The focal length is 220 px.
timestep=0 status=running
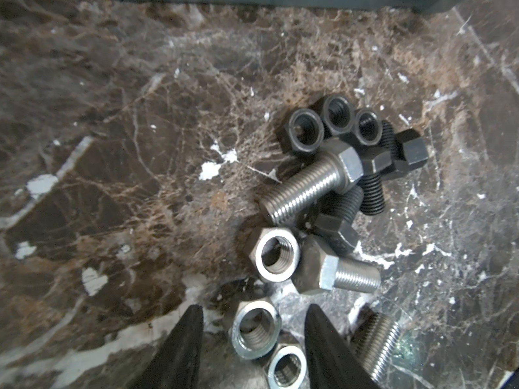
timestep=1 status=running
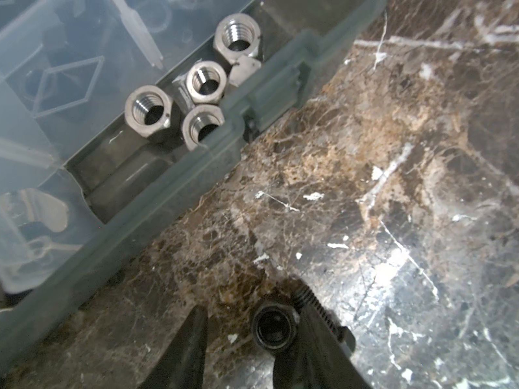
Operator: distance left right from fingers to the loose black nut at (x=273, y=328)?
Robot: Roughly 1.0 centimeters to the right.
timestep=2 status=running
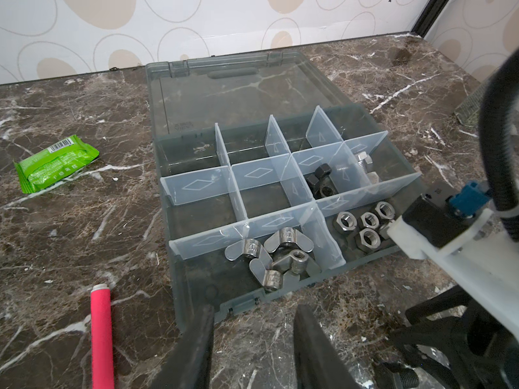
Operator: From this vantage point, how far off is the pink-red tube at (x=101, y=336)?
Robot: Somewhere near 19.1 centimeters.
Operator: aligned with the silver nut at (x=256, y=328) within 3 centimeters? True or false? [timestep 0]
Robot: True
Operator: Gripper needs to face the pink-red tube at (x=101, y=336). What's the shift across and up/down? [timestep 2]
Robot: Just 13.2 centimeters to the left and 10.3 centimeters down.
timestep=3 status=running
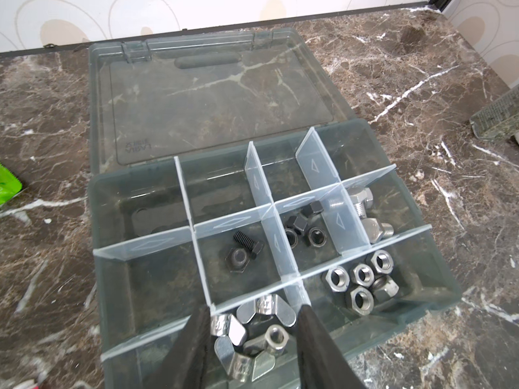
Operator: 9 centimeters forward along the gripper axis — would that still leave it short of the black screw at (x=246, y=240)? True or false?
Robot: True
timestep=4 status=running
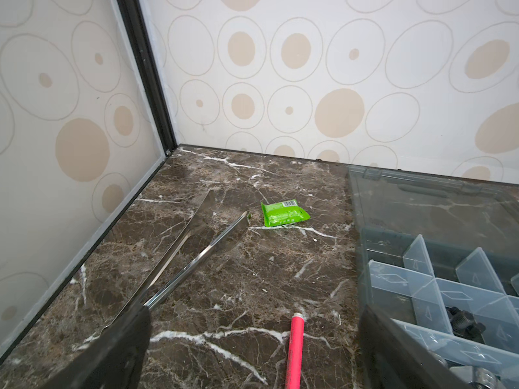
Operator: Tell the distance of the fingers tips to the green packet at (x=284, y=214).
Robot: Looks like 30.2 centimeters.
